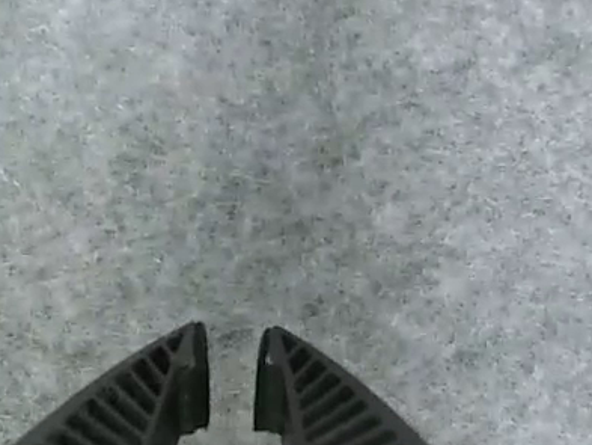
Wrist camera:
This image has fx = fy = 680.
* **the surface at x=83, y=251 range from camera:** 7.0 inches
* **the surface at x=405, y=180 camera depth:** 7.4 inches
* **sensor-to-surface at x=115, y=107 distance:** 7.3 inches
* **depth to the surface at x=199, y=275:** 7.0 inches
